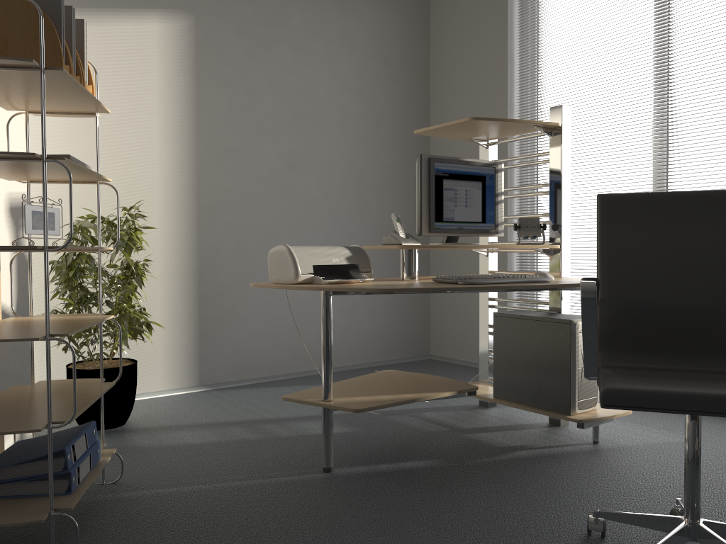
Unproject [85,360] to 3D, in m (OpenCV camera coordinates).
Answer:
(-1.32, 0.42, 3.00)

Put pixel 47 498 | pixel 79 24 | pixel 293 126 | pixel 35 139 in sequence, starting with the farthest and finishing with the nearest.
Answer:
pixel 293 126 → pixel 35 139 → pixel 79 24 → pixel 47 498

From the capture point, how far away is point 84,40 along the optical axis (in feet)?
7.17

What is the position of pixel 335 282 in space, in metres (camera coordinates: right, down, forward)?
(-0.11, 0.04, 2.52)

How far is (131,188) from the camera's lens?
367 centimetres

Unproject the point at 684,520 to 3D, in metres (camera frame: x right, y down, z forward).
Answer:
(0.88, 0.68, 1.72)

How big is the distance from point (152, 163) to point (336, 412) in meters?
1.82

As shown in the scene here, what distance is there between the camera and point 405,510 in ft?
6.85

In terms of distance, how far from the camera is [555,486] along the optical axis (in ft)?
7.51

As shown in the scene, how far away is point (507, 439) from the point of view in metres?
2.87

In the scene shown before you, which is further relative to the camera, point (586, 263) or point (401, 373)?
point (586, 263)

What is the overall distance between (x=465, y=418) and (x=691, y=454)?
1.60 metres

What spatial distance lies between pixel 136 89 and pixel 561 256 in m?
2.57

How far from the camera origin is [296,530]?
1943mm

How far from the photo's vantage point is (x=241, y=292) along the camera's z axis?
409 centimetres

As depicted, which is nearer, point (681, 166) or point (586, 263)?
point (681, 166)

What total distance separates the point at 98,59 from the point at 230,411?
2.10 m

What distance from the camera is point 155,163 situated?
375 centimetres

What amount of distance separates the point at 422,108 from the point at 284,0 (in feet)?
4.46

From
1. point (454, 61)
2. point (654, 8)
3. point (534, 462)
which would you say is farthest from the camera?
point (454, 61)

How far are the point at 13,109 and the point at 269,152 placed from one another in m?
2.08

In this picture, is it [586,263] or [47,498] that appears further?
[586,263]

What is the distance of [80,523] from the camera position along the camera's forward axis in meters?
2.00
